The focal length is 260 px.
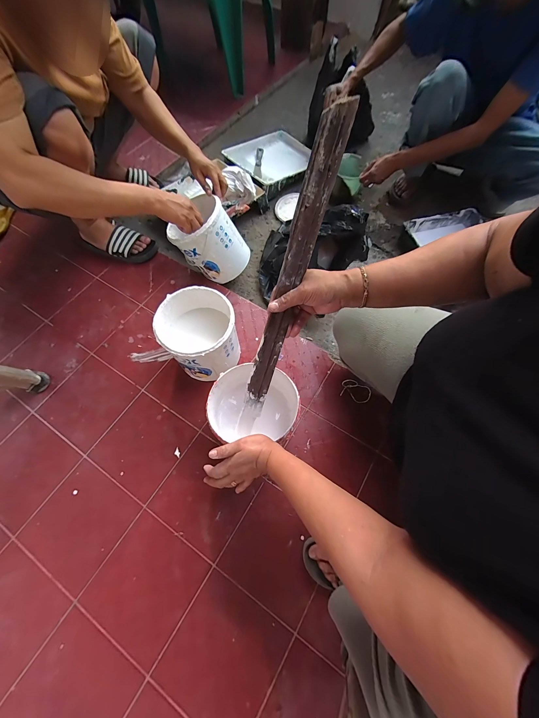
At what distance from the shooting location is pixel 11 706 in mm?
457

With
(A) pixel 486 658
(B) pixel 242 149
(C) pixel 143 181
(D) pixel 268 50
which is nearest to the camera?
(A) pixel 486 658

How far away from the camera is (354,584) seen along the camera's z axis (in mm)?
251

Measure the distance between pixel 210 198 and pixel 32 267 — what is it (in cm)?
65.0

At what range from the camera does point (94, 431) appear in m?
0.646

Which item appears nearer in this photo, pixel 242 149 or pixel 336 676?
pixel 336 676

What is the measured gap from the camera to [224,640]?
0.494 metres

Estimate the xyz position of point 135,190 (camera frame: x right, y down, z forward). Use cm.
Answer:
(-29.5, -37.2, 56.6)

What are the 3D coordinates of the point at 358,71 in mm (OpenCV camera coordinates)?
(301, -978, 874)

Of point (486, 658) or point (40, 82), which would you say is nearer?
point (486, 658)

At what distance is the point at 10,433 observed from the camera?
2.078 ft

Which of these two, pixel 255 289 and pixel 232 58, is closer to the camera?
pixel 255 289

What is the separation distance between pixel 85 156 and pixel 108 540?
2.711ft

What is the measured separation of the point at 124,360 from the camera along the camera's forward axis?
2.385 ft

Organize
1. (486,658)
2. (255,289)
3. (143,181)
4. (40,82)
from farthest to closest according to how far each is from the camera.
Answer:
(143,181) → (255,289) → (40,82) → (486,658)

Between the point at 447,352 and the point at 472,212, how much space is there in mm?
973

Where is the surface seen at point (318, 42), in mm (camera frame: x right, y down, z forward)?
(256, -1635, 1329)

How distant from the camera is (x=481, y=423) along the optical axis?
0.681 ft

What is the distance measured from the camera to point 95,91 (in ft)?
2.078

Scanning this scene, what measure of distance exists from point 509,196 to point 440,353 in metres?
0.999

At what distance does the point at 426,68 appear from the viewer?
4.088 feet

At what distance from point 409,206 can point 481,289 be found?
0.965 meters

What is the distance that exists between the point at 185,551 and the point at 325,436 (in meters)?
0.397
